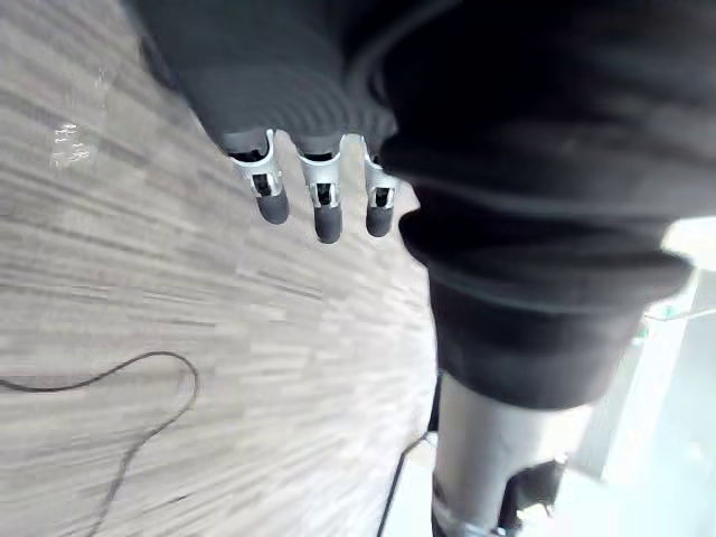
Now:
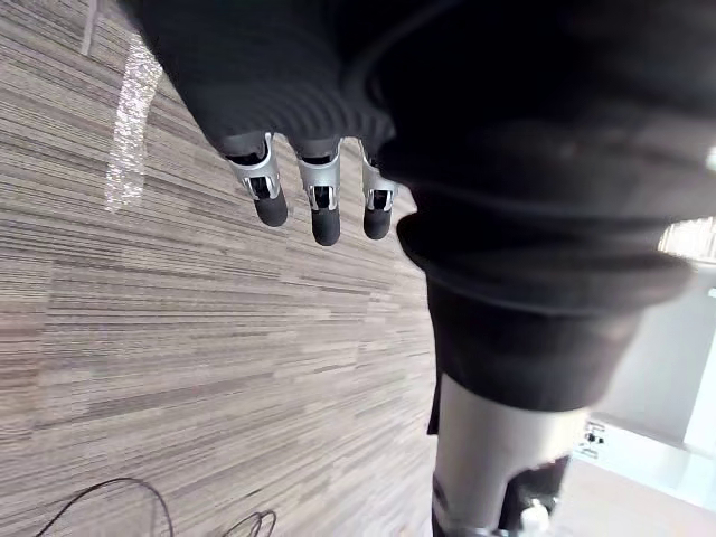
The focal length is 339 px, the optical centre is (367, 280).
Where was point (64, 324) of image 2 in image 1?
out of view
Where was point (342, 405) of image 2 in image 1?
[286, 412]
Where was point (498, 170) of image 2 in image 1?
on the gripper
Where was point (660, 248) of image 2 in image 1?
on the gripper
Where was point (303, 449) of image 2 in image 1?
[238, 456]
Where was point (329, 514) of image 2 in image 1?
[258, 530]
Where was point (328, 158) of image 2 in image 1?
on the gripper
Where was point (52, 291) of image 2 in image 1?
out of view
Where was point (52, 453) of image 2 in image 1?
out of view
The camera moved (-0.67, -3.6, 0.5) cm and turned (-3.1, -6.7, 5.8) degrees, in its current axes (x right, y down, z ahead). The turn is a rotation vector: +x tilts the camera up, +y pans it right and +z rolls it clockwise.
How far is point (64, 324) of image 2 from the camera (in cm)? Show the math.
In image 1: out of view, so can't triangulate
Estimated depth ≈ 47.4 cm
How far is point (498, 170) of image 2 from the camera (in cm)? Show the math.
In image 1: it moves with the camera, so can't triangulate
Estimated depth ≈ 6.5 cm
